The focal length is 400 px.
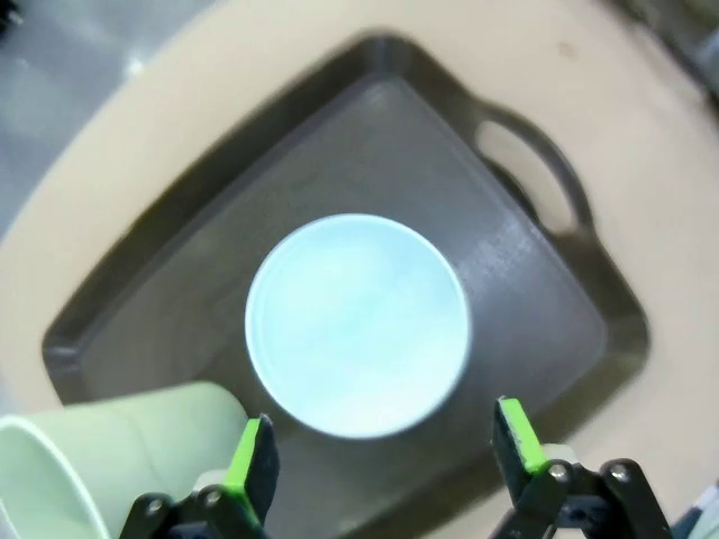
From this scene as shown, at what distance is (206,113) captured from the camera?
0.271 m

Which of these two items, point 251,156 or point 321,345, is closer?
point 321,345

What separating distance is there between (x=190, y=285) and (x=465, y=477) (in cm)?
22.6

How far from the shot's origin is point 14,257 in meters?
0.300

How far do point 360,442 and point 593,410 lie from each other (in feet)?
0.493

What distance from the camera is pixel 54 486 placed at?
0.144 m

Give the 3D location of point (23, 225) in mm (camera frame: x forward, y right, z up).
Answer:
(299, -343, 66)

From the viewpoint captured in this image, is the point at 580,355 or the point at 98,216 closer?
the point at 580,355

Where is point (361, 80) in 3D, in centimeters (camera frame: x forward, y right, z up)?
(24.7, -0.4, 14.1)

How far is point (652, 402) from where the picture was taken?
0.227 meters

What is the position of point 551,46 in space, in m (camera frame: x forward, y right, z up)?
(0.239, 0.136, 0.180)

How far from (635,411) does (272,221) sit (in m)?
0.281

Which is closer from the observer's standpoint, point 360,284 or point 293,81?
point 360,284

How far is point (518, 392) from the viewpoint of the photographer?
0.238 meters

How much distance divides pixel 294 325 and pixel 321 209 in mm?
87

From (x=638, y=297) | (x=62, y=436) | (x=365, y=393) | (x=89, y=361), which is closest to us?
(x=62, y=436)

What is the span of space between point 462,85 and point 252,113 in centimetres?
14.0

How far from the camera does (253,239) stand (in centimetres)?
26.2

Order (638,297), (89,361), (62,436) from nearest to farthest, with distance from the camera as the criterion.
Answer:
(62,436) < (638,297) < (89,361)

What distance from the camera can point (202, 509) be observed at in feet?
0.270

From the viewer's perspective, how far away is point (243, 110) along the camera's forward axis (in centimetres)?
26.7

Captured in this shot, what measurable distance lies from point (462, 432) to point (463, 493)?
0.130ft

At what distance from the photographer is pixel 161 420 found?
0.586 feet
